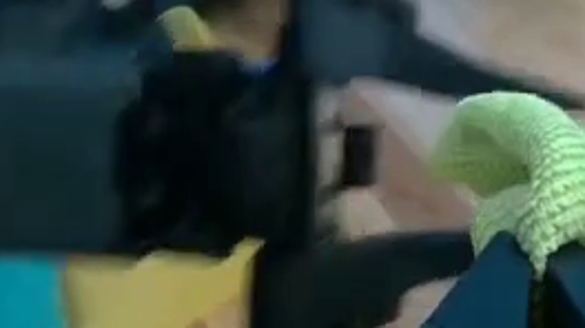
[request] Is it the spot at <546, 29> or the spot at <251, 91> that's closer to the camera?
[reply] In the comparison between the spot at <546, 29> and the spot at <251, 91>, the closer to the camera is the spot at <251, 91>.
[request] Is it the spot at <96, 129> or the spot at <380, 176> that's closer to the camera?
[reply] In the comparison between the spot at <96, 129> and the spot at <380, 176>, the closer to the camera is the spot at <96, 129>.
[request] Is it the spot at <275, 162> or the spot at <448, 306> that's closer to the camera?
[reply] In the comparison between the spot at <275, 162> and the spot at <448, 306>, the closer to the camera is the spot at <448, 306>.
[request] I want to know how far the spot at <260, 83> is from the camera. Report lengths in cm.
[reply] The distance between the lens and the spot at <260, 83> is 19.9 centimetres.
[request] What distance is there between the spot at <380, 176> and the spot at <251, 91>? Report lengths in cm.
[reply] The distance from the spot at <380, 176> to the spot at <251, 91> is 26.4 centimetres.
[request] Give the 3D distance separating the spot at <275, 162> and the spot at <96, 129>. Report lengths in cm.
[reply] A straight line from the spot at <275, 162> to the spot at <96, 129> would be 4.4 centimetres long.
